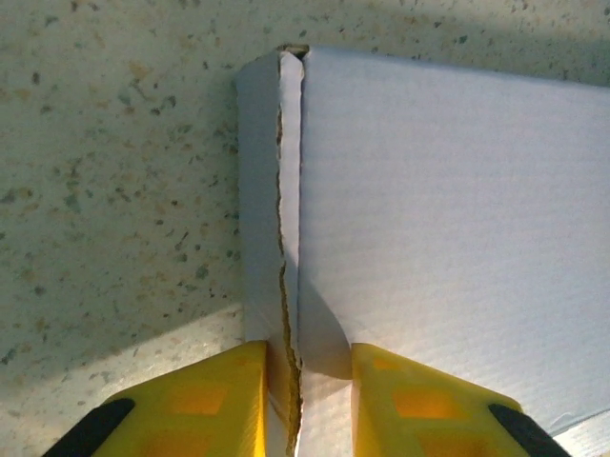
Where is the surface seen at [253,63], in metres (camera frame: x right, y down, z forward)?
(-0.012, -0.038, 0.085)

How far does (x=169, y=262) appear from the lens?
0.323 ft

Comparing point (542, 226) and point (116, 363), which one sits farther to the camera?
point (542, 226)

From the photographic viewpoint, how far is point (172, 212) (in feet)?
0.32

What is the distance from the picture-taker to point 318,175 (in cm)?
8.3

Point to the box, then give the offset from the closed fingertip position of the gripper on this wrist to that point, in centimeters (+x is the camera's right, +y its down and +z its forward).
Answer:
[448,219], offset (3.9, -3.7, 1.0)

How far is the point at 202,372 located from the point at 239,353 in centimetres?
1.1

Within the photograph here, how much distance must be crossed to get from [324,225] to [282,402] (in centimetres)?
4.6

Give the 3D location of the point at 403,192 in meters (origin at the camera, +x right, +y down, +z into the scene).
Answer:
(0.025, -0.009, 0.095)

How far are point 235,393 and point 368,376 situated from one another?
2.6cm

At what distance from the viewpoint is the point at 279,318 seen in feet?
0.29

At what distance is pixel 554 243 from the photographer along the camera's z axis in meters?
0.13

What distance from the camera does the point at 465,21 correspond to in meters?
0.12

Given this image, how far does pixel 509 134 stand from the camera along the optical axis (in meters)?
0.11

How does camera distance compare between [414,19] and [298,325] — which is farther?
[414,19]

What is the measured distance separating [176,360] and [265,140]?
68 millimetres

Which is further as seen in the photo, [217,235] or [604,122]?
[604,122]

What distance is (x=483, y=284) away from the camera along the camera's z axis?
4.54 inches
